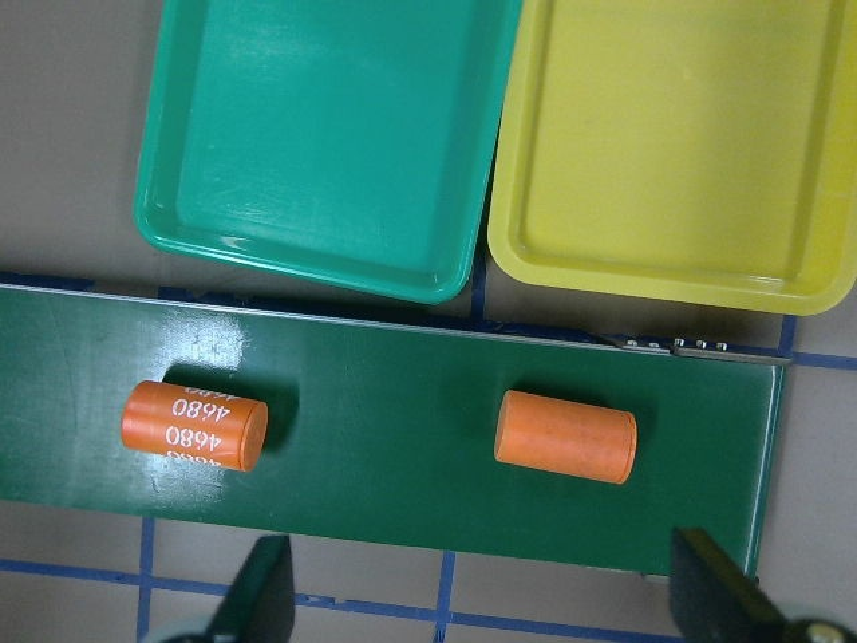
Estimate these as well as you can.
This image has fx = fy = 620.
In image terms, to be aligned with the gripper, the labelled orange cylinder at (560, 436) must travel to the left.
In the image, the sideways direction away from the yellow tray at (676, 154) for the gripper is left.
